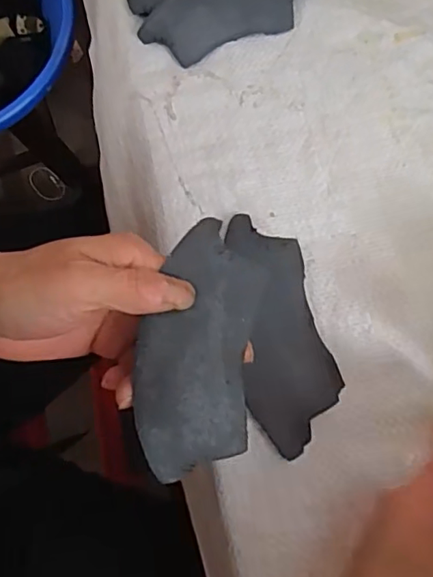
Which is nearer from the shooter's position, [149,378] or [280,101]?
[149,378]

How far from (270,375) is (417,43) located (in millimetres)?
246

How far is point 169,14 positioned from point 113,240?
184mm

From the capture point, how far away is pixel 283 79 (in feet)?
1.181

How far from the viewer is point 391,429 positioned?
1.098ft

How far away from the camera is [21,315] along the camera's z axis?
246 mm

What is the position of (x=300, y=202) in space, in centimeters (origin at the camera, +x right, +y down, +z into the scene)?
(5.2, -5.6, 34.8)

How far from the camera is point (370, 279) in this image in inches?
13.61

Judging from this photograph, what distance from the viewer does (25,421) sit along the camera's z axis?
1.776 feet

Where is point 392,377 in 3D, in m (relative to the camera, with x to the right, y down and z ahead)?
(0.096, 0.045, 0.339)

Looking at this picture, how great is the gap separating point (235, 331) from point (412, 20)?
10.66 inches

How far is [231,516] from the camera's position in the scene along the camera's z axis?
0.329 m

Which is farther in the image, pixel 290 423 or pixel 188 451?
pixel 290 423

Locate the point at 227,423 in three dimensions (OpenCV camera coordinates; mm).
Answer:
(3, 57, 266)

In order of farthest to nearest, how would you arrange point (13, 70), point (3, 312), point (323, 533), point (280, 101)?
point (13, 70)
point (280, 101)
point (323, 533)
point (3, 312)

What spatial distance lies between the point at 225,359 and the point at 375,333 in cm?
12.0

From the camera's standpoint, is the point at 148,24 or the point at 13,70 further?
the point at 13,70

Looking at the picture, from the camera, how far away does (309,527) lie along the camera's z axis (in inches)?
12.79

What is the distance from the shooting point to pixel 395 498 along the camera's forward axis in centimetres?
28.0

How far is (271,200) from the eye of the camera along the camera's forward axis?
34.6cm

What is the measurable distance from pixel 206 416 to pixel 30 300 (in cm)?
9.4

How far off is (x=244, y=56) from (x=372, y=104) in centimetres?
9.2

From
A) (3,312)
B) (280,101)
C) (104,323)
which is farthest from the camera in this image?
(280,101)
